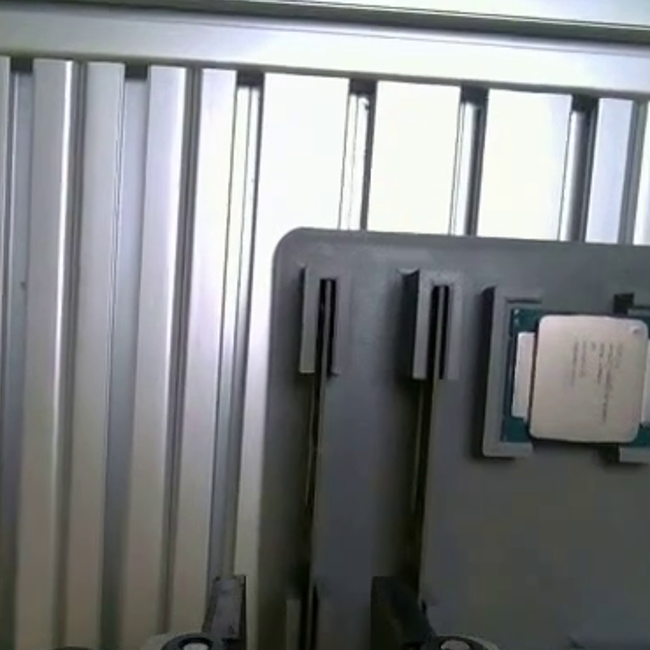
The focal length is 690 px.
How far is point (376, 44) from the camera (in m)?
0.242
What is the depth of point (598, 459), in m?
0.246
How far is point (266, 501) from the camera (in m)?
0.251
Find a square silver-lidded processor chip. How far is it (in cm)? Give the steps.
Pixel: (587, 371)
Endpoints: (582, 442), (593, 316)
Span in pixels = √((593 - 582)² + (442 - 316)²) = 126 px
Real span ≈ 4.2 cm
Distance = focal length × real span / span in pixels = 690 × 4.2 / 126 = 23.0 cm
